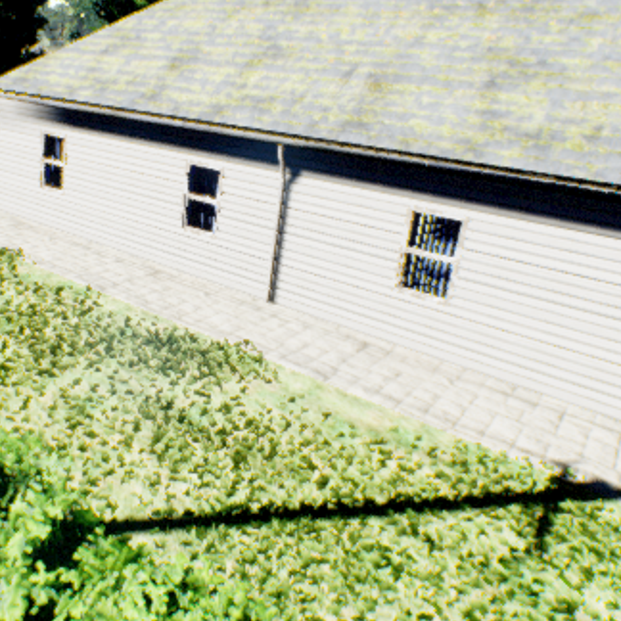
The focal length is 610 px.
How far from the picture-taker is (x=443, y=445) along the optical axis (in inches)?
339

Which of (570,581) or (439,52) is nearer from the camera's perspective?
(570,581)

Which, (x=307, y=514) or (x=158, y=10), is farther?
(x=158, y=10)

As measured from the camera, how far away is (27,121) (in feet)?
49.6

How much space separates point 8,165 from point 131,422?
11702 mm

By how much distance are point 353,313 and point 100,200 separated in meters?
7.04

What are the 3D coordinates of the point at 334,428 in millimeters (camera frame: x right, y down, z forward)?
(256, 1528, 8451)

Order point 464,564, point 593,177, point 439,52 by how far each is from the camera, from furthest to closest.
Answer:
point 439,52 > point 593,177 > point 464,564

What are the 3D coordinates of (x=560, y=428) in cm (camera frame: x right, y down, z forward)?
(348, 163, 970)

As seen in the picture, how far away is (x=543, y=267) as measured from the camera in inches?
402

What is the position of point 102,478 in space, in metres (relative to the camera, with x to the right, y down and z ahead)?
(-2.27, 1.81, 6.57)

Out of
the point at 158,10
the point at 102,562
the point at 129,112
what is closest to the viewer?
the point at 102,562

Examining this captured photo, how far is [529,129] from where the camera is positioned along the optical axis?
1020 cm

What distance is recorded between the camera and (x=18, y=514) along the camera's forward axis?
11.2 ft

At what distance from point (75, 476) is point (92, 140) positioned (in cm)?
1007

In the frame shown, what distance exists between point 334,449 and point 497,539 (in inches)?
78.8

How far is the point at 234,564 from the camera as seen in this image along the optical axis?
586 cm

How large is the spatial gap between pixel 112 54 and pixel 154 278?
21.1ft

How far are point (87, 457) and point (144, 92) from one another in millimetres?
9395

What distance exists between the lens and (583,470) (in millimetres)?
8694

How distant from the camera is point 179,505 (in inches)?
254

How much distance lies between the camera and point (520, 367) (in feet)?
35.3
